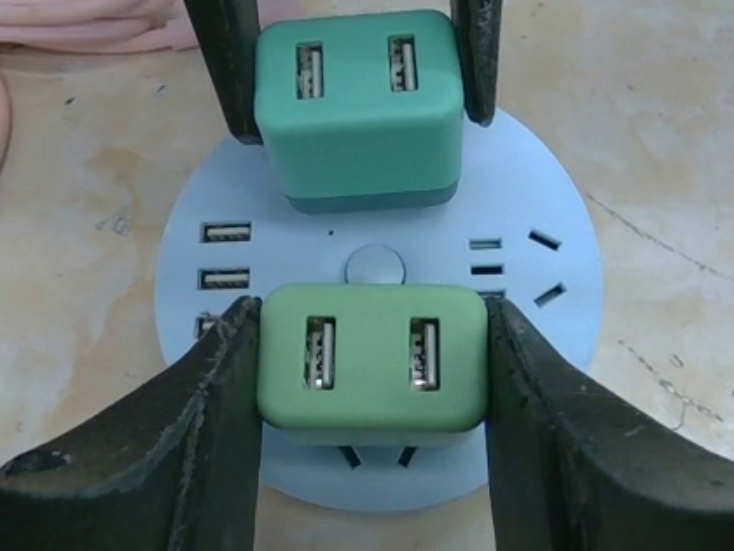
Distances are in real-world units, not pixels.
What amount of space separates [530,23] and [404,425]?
19.3cm

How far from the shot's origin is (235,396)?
0.110 metres

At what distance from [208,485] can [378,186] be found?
8.3 cm

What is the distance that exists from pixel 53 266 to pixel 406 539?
5.39 inches

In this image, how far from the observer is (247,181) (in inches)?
7.56

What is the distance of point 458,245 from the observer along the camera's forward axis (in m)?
0.184

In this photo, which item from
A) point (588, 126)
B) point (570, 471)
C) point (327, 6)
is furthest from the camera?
point (327, 6)

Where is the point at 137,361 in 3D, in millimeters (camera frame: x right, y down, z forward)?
(-66, 24, 221)

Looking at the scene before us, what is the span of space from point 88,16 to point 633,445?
0.812 ft

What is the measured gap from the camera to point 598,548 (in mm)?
73

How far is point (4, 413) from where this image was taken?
0.710 ft

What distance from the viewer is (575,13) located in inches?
10.69

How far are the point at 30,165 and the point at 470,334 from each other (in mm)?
194

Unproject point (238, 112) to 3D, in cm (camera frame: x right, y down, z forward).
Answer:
(-2.5, -3.2, 14.7)

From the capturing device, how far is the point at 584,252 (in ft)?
0.602

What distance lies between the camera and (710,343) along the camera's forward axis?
0.206m

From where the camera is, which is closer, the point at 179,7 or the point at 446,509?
the point at 446,509

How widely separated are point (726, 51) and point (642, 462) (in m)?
0.227

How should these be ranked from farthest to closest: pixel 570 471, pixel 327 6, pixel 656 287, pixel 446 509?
pixel 327 6, pixel 656 287, pixel 446 509, pixel 570 471

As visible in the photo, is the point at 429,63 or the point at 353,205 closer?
the point at 429,63

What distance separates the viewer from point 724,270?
0.709ft

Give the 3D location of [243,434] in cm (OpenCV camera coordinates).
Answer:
(-1.9, 2.4, 11.6)

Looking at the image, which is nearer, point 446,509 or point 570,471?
point 570,471
